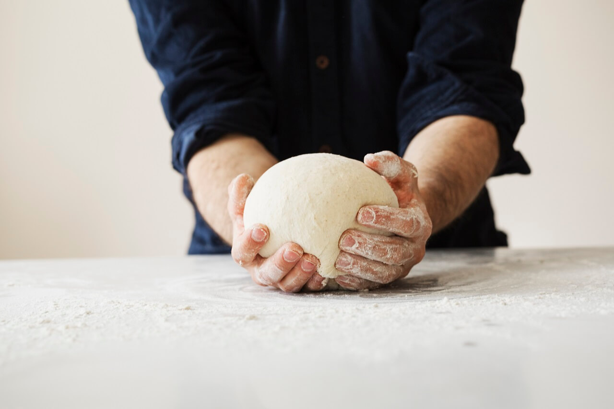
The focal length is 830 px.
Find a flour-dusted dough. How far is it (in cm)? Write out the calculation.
Position in the image: (314, 204)
Opposite edges: (244, 221), (389, 186)
Size in pixels = √((389 − 244)² + (221 − 186)²) = 149 px
True size ≈ 16.5 cm
Depth = focal length × true size / size in pixels = 830 × 16.5 / 149 = 91.9 cm
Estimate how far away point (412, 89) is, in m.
1.346
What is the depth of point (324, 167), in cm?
94.1
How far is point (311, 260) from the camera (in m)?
0.892
